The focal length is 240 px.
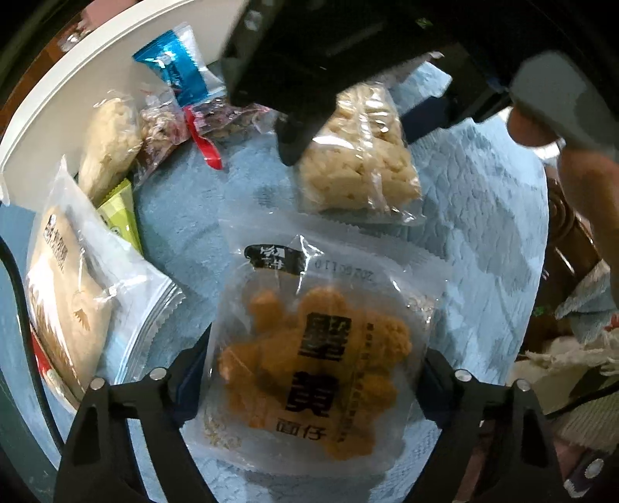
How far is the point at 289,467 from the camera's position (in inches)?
2.82

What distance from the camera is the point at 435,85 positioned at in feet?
0.560

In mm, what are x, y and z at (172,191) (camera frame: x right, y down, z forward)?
(-89, -47, 134)

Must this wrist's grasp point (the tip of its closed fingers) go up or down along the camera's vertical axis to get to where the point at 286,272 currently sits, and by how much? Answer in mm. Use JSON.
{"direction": "up", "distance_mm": 31}

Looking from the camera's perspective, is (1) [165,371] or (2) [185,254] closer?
(1) [165,371]

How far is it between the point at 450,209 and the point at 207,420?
0.187 m

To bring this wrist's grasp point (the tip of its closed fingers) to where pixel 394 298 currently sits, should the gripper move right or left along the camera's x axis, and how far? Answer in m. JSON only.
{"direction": "right", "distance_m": 0.035}

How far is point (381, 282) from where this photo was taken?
0.305 feet

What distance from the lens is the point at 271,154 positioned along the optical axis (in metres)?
0.142

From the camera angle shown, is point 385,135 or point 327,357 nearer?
point 327,357

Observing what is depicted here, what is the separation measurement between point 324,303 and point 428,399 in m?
0.059

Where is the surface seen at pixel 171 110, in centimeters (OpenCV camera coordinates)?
(-9.9, -11.0, 12.6)

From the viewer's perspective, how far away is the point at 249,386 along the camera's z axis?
81 mm

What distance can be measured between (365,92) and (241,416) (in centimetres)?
18.6

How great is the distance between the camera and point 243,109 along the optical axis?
0.129 metres

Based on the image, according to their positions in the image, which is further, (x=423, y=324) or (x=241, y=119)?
(x=241, y=119)

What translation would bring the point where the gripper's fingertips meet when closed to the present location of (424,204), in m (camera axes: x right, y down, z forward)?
(0.077, -0.073, 0.010)

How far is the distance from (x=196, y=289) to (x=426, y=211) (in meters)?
0.150

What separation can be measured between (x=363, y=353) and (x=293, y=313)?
0.099 feet

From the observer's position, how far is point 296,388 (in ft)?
0.259

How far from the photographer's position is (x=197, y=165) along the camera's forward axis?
139 millimetres

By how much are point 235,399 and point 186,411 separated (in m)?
0.021

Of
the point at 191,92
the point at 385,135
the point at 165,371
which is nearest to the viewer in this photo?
the point at 165,371

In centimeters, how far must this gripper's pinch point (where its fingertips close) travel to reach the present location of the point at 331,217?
6.1

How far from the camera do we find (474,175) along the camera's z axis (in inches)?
5.90

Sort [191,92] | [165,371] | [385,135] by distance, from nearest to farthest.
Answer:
1. [165,371]
2. [385,135]
3. [191,92]

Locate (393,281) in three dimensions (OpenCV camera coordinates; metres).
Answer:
(0.035, 0.008, 0.094)
